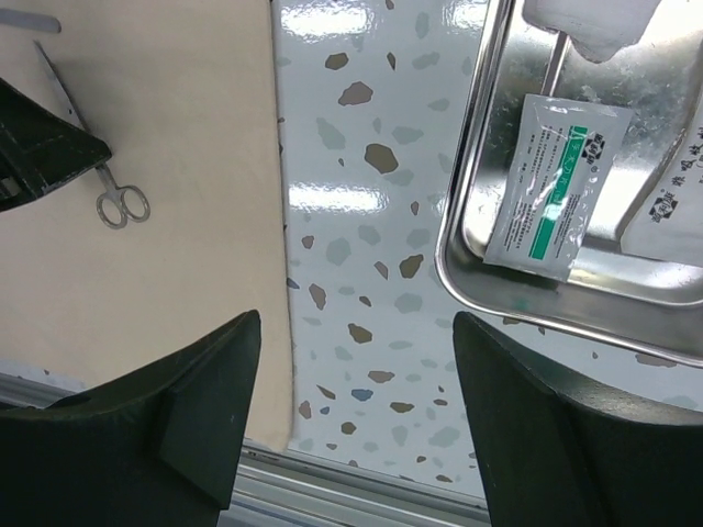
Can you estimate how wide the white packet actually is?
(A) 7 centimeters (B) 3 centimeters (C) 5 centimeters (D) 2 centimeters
(C) 5 centimeters
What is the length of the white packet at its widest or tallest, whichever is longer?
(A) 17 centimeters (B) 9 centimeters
(B) 9 centimeters
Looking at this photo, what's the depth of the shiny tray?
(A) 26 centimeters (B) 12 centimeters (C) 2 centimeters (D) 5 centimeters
(A) 26 centimeters
